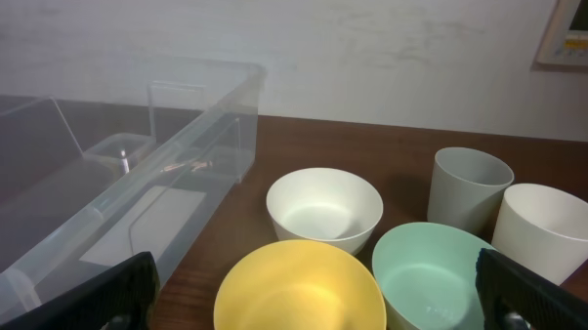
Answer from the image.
how much the gripper must go left-right, up-down and front-back for touching the yellow bowl at (298,286)?
1cm left, 15cm down and 13cm forward.
Find the distance between the white bowl at (324,203) and the camera.
Approximately 38cm.
